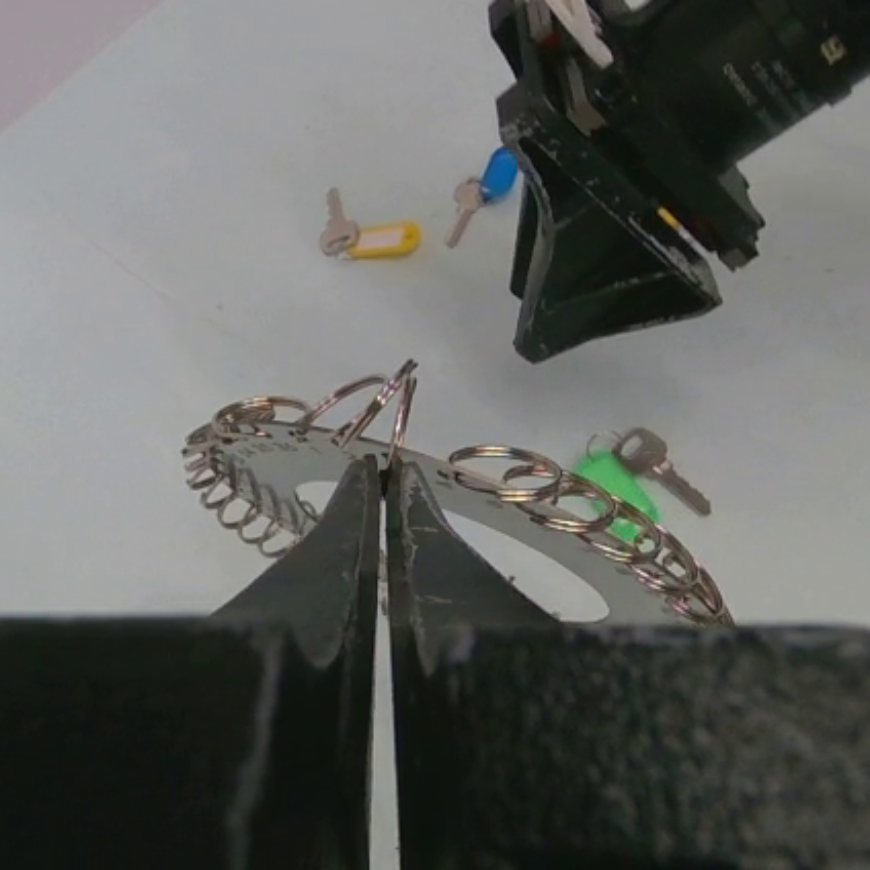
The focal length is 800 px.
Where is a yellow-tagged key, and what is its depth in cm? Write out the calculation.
Location: (397, 239)
Endpoints: (355, 242), (418, 238)
Apparent size = √((418 - 355)² + (242 - 238)²) = 63 px
Real size ≈ 4.0 cm
Depth = focal length × real size / apparent size = 800 × 4.0 / 63 = 50.8 cm
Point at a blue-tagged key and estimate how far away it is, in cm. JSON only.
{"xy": [483, 191], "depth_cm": 47.5}
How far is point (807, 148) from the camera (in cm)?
44.7
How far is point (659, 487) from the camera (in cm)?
37.7
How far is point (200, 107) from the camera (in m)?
0.587
